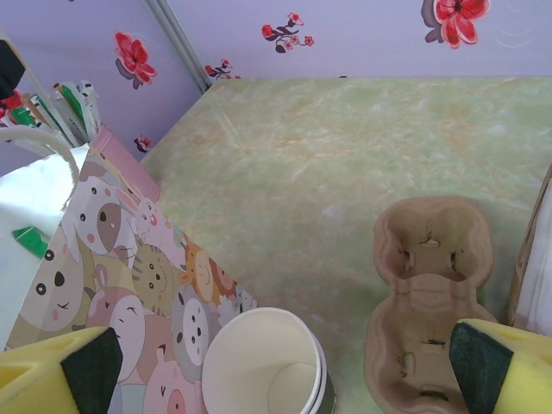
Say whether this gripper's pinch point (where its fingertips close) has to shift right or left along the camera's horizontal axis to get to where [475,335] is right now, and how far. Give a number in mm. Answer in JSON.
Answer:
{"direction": "right", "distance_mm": 47}

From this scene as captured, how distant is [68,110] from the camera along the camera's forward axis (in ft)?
1.747

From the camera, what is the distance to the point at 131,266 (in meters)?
0.214

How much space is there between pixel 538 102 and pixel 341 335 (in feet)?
1.339

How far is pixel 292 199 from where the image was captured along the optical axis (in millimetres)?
499

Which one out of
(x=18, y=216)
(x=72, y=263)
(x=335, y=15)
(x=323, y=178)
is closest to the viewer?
(x=72, y=263)

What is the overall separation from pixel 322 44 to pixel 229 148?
0.854ft

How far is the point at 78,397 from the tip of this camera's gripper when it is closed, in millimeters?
51

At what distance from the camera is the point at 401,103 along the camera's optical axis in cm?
54.5

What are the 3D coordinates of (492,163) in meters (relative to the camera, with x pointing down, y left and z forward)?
(-0.055, -0.267, 0.415)

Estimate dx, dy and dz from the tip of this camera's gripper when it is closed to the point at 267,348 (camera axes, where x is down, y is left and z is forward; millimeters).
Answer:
(88, 11, 203)

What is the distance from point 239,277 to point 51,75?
1.798ft

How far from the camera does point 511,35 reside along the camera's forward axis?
0.457 m

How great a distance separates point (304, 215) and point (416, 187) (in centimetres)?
15.1

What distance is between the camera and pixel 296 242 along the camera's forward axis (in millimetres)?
449

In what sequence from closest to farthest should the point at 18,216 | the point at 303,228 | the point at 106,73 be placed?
the point at 18,216 < the point at 303,228 < the point at 106,73

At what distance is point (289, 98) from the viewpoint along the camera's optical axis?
678 mm

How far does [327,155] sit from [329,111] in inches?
4.50

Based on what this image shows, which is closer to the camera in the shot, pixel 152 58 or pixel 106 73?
pixel 106 73

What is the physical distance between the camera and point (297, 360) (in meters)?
0.322

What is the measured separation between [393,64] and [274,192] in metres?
0.311

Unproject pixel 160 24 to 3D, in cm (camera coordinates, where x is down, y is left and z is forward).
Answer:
(-42.6, 27.3, 77.3)

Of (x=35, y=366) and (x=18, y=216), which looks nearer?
(x=35, y=366)

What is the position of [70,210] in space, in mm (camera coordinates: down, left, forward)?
(1, 112, 179)

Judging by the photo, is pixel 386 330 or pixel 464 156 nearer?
pixel 386 330

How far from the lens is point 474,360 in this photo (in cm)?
8.2

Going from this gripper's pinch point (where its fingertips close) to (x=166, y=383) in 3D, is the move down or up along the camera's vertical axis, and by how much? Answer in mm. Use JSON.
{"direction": "down", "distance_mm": 71}
